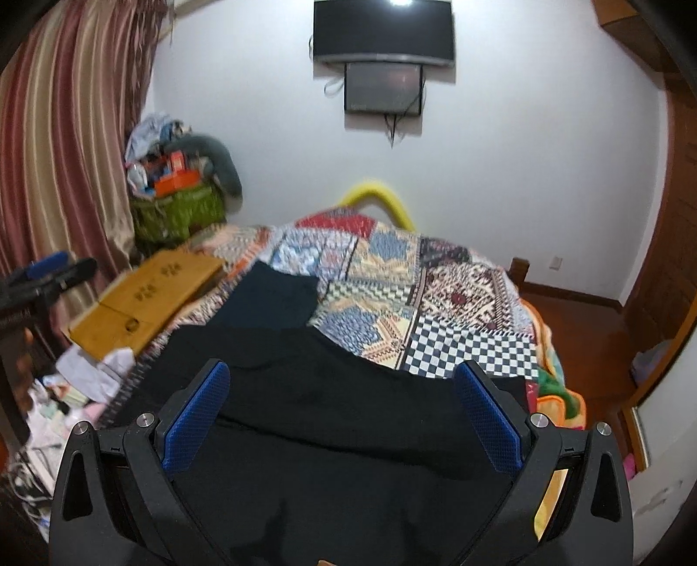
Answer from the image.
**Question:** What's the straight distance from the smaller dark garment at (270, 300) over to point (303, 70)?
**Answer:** 135.5 centimeters

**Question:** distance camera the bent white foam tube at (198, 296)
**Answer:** no bent white foam tube in this image

